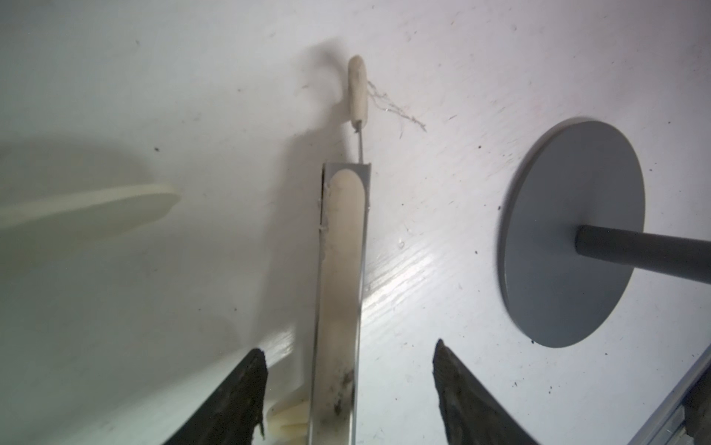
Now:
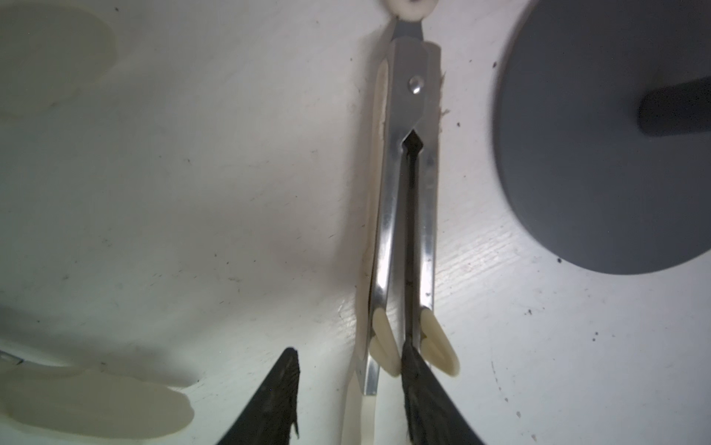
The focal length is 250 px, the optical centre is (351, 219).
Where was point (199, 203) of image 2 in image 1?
[244, 350]
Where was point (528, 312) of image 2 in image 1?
[514, 384]
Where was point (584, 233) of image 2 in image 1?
[547, 321]
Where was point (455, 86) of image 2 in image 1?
[474, 223]
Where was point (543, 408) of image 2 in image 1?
out of view
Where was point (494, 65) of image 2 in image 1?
[499, 208]
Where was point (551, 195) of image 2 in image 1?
[530, 298]
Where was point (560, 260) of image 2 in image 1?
[533, 342]
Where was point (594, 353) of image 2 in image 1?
[550, 402]
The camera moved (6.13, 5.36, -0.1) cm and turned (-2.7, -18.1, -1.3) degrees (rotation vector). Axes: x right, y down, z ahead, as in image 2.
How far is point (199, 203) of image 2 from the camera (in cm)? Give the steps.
In image 1: (244, 350)
Lens distortion: small, but non-square pixels can throw off triangulation
Depth by eye ≈ 11.9 cm
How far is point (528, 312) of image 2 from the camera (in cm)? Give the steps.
In image 1: (514, 384)
Lens distortion: small, but non-square pixels can throw off triangulation
Depth by eye ≈ 13.0 cm
